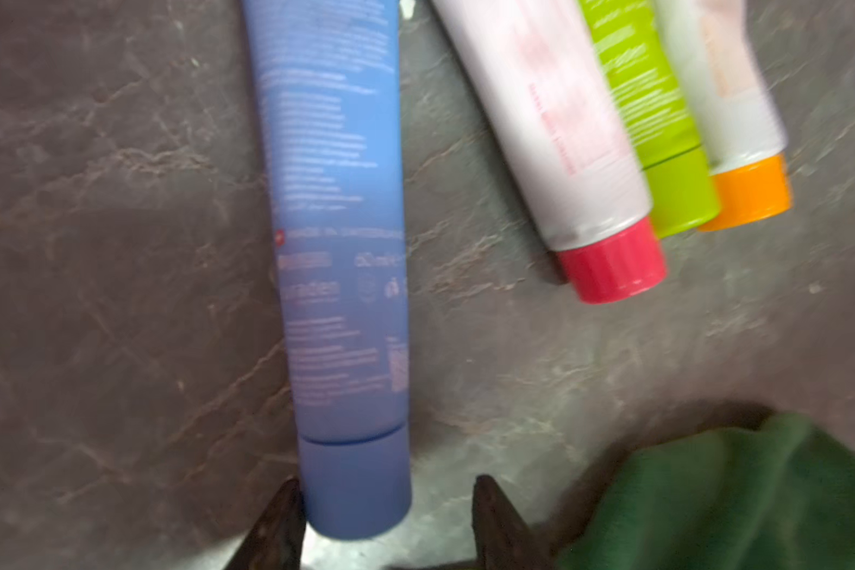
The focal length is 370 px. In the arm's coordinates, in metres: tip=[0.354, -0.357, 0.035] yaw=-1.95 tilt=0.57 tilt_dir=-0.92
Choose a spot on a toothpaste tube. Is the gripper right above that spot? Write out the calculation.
Toothpaste tube: pixel (340, 218)
Spot straight below the gripper: (389, 495)
Offset right in the image: about -0.013 m
Offset up in the image: about 0.066 m
Image right, in the arm's axes = (cos(yaw), sin(yaw)) = (cos(-1.95), sin(-1.95)) = (-0.370, -0.929)
Image up, in the arm's axes = (-sin(yaw), cos(yaw)) = (0.929, -0.370)
Move = offset right * image right + offset up * image up = -0.013 * (-0.370, -0.929) + 0.066 * (0.929, -0.370) = (0.066, -0.012) m
New position = tip + move = (0.354, -0.357) + (0.066, -0.012) = (0.420, -0.369) m
Distance to move = sqrt(0.066^2 + (-0.012)^2) = 0.067 m
Lined up (within 0.02 m)? 0.067 >= 0.02, so no
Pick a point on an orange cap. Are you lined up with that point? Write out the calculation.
Orange cap: pixel (749, 193)
Spot straight below the gripper: (389, 495)
Offset right in the image: about 0.130 m
Offset up in the image: about 0.081 m
Image right, in the arm's axes = (cos(yaw), sin(yaw)) = (cos(-1.95), sin(-1.95)) = (-0.370, -0.929)
Image up, in the arm's axes = (-sin(yaw), cos(yaw)) = (0.929, -0.370)
Move = offset right * image right + offset up * image up = 0.130 * (-0.370, -0.929) + 0.081 * (0.929, -0.370) = (0.027, -0.151) m
New position = tip + move = (0.354, -0.357) + (0.027, -0.151) = (0.381, -0.508) m
Distance to move = sqrt(0.027^2 + (-0.151)^2) = 0.153 m
Lined up (within 0.02 m)? 0.153 >= 0.02, so no
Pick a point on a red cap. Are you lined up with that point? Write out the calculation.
Red cap: pixel (615, 262)
Spot straight below the gripper: (389, 495)
Offset right in the image: about 0.069 m
Offset up in the image: about 0.057 m
Image right, in the arm's axes = (cos(yaw), sin(yaw)) = (cos(-1.95), sin(-1.95)) = (-0.370, -0.929)
Image up, in the arm's axes = (-sin(yaw), cos(yaw)) = (0.929, -0.370)
Move = offset right * image right + offset up * image up = 0.069 * (-0.370, -0.929) + 0.057 * (0.929, -0.370) = (0.027, -0.085) m
New position = tip + move = (0.354, -0.357) + (0.027, -0.085) = (0.381, -0.442) m
Distance to move = sqrt(0.027^2 + (-0.085)^2) = 0.089 m
Lined up (within 0.02 m)? 0.089 >= 0.02, so no
